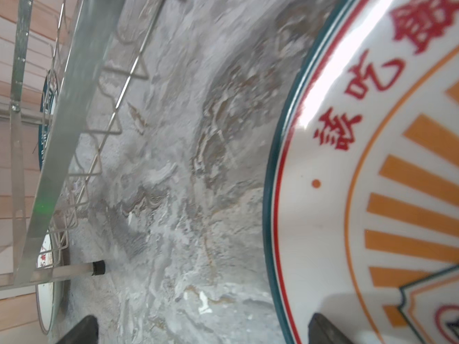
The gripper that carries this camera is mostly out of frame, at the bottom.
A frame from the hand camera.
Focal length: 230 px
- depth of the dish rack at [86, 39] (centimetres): 8.2
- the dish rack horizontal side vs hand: left
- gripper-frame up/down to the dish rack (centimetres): 9.8 up
